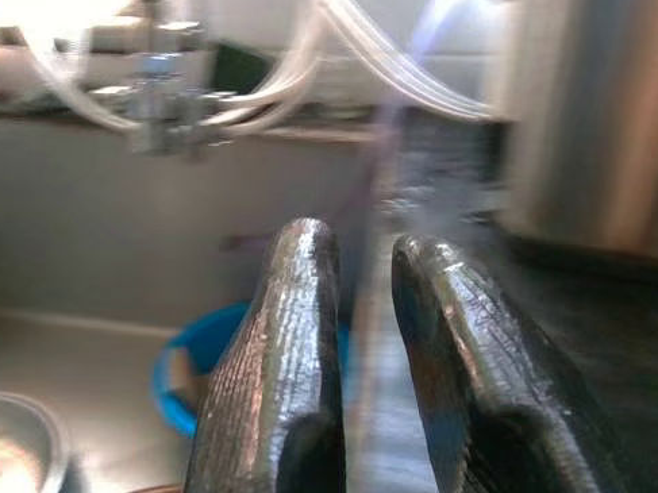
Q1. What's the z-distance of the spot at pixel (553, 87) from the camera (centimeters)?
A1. 20.8 cm

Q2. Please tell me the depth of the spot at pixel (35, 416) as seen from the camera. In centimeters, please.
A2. 43.0 cm

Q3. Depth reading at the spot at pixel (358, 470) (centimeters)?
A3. 14.5 cm

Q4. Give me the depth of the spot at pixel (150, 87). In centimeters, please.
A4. 26.6 cm

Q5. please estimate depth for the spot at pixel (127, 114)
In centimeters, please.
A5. 27.2 cm

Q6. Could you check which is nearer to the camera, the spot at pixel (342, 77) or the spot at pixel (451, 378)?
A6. the spot at pixel (451, 378)

